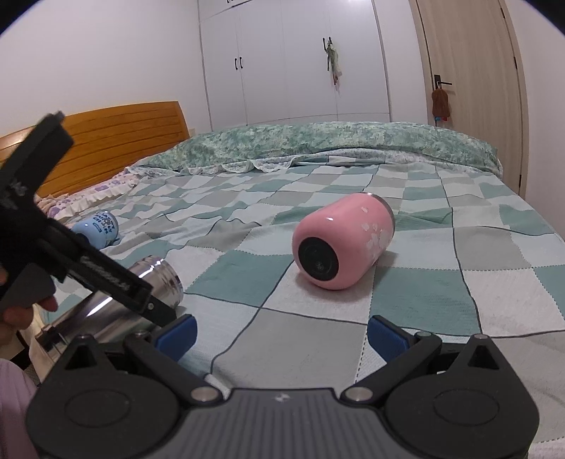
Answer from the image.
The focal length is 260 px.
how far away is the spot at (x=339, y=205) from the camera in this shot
0.265 meters

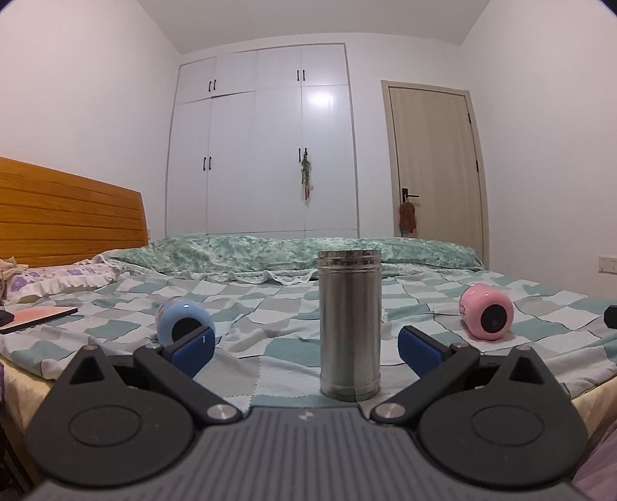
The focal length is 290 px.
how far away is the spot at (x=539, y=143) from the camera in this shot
1.419 meters

